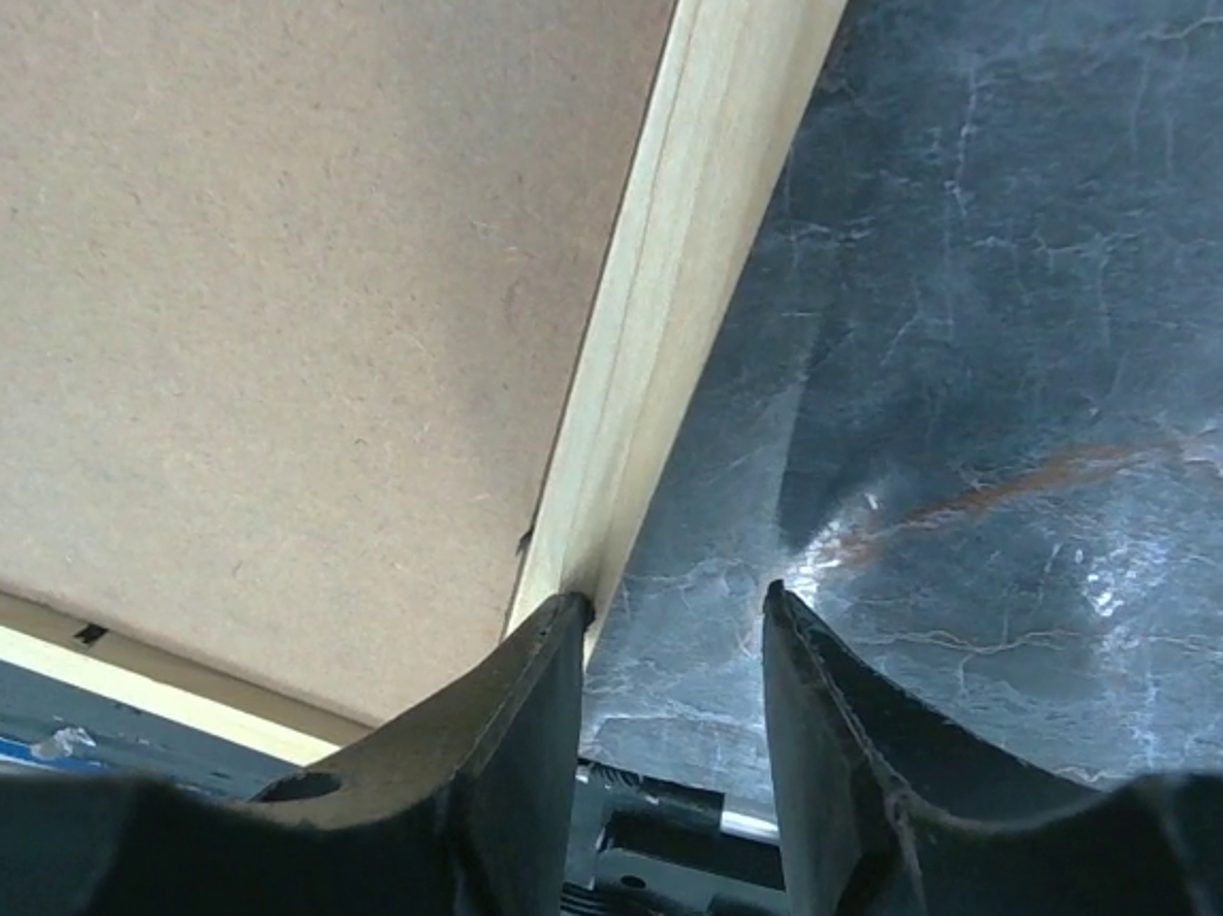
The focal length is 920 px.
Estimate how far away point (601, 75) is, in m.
0.109
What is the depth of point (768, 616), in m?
0.136
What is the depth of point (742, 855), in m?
0.219
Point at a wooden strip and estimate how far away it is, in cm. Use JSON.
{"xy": [744, 50], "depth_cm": 10.0}
